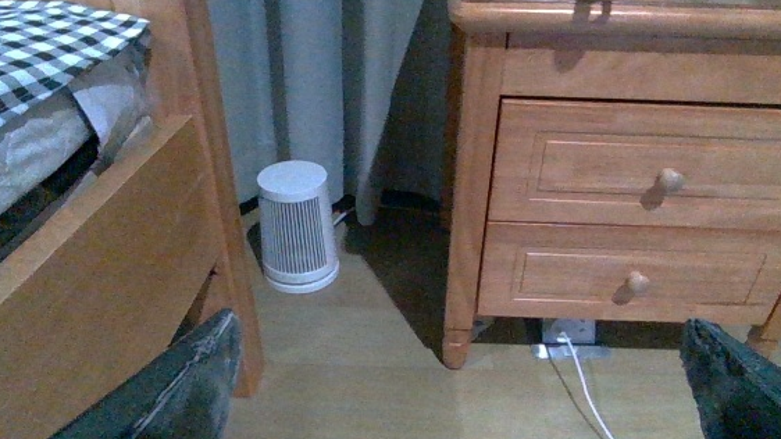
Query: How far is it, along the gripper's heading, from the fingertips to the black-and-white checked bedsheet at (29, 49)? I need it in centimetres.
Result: 29.9
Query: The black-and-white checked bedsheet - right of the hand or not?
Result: No
